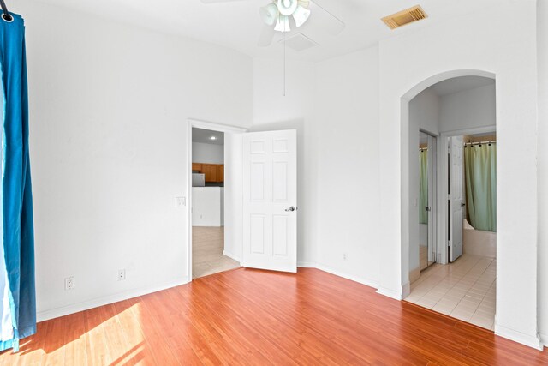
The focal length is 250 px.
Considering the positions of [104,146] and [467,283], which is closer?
[104,146]

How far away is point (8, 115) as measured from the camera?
6.93ft

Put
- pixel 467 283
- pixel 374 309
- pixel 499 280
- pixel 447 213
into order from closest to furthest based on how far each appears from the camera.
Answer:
pixel 499 280 → pixel 374 309 → pixel 467 283 → pixel 447 213

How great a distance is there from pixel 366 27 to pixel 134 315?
13.4ft

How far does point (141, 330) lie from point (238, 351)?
3.22 ft

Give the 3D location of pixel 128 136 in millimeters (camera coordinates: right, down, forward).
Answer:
(-1731, -552, 3023)

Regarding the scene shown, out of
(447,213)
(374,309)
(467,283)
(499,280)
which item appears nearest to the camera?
(499,280)

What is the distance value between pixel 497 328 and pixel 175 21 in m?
4.62

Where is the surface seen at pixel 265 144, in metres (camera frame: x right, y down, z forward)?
(-0.13, -0.60, 3.96)

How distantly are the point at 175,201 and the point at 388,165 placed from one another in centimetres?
276

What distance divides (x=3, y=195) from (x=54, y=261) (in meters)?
0.87

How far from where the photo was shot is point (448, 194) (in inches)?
173

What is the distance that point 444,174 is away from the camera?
172 inches

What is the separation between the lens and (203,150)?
349 inches

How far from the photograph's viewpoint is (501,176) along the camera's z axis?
2350 mm

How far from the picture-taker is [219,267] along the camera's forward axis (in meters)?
4.05

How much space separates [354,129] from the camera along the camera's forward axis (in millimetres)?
3588

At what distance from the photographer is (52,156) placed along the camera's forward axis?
259cm

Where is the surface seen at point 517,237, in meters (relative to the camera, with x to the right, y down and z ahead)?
(2.18, 0.49, 2.27)

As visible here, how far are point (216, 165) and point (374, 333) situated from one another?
7.69 metres

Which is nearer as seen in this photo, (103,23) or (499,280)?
(499,280)

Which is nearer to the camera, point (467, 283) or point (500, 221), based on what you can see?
point (500, 221)

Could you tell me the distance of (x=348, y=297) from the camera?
10.0 feet
